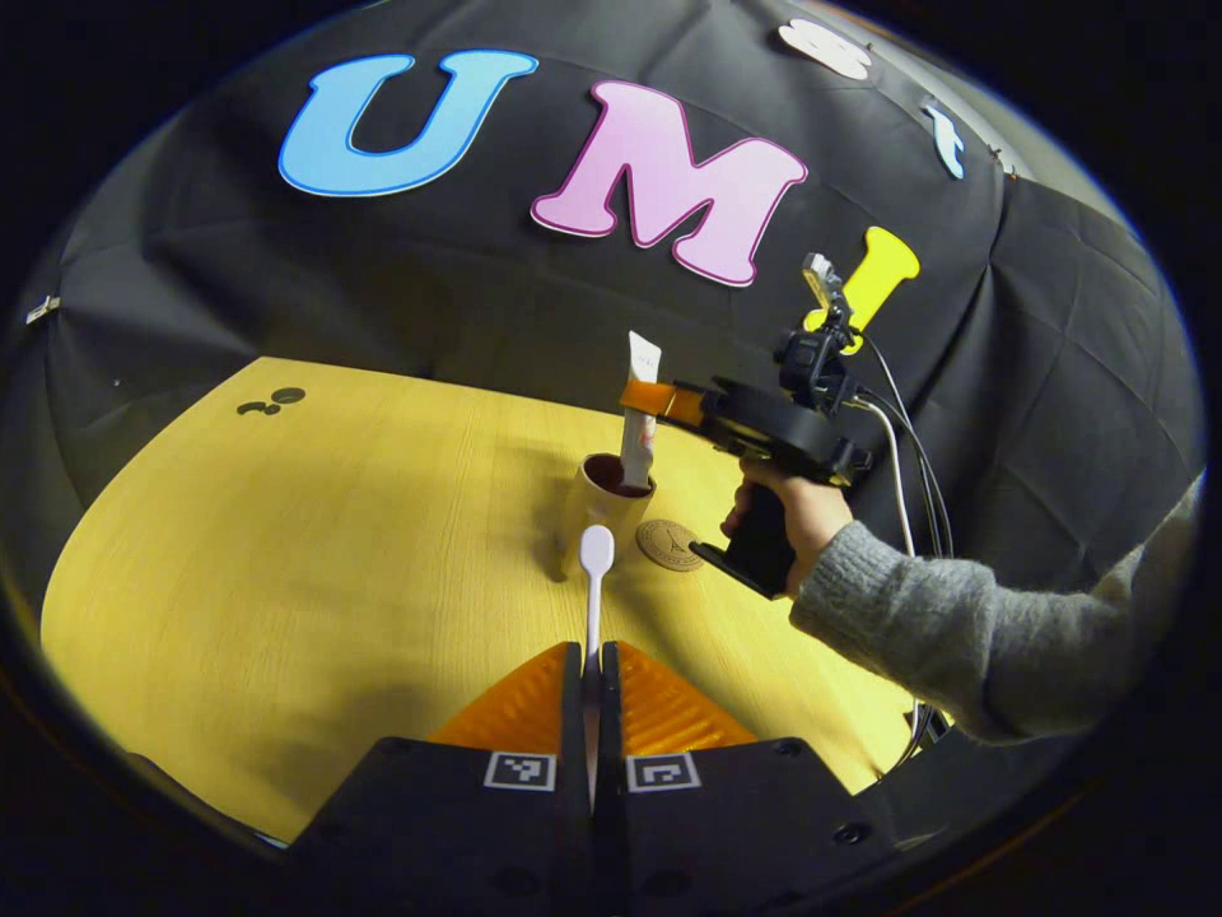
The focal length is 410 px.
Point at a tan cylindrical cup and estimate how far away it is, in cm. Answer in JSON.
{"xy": [603, 504], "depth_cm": 34.2}
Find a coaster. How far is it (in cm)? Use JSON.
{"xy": [661, 536], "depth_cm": 46.1}
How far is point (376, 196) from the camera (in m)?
0.347
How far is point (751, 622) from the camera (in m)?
0.380
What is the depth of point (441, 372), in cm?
58.9
